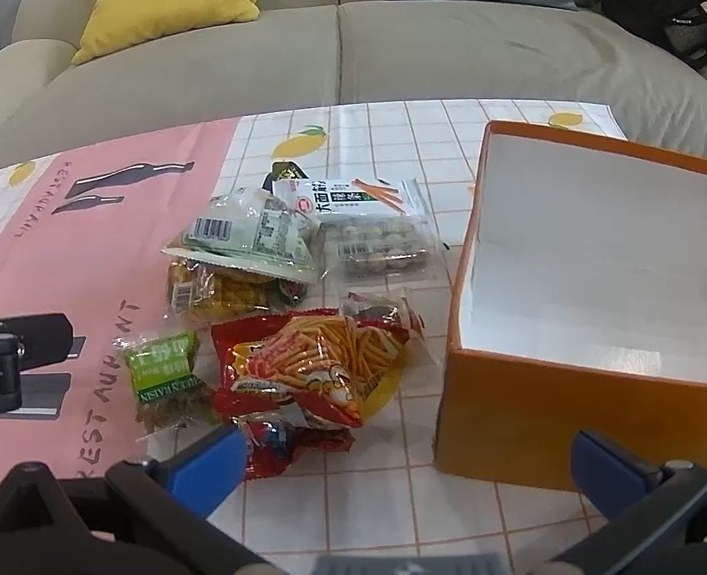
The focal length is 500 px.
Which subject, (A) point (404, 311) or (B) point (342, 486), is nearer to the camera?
(B) point (342, 486)

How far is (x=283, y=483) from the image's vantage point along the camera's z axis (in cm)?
27.9

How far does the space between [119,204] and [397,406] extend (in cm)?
38.8

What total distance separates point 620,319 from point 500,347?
10.2 centimetres

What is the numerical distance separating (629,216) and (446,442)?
0.24 metres

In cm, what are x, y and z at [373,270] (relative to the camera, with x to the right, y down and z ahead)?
(1.5, -1.3, 39.7)

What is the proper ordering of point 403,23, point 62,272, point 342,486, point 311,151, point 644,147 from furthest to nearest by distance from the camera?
1. point 403,23
2. point 311,151
3. point 62,272
4. point 644,147
5. point 342,486

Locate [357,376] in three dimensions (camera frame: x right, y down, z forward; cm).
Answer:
(0.2, 5.3, 30.0)

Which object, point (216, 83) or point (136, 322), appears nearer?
point (136, 322)

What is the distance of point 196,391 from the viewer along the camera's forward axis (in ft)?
0.97

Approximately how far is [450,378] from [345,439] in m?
0.10

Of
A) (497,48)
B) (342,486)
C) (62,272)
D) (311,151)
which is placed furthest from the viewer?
(497,48)

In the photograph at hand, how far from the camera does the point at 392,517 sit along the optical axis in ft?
0.85

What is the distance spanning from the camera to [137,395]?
28.5 centimetres

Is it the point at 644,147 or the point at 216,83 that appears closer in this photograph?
the point at 644,147

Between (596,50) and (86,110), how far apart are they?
0.89 m

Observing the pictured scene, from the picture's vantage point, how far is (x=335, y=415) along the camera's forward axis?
262 millimetres

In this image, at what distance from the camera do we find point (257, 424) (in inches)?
10.71

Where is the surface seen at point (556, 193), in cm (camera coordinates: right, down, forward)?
(15.1, -7.3, 35.6)

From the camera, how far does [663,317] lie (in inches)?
13.40

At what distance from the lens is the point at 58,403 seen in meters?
0.33

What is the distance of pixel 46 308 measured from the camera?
0.41m

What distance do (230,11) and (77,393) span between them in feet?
2.91
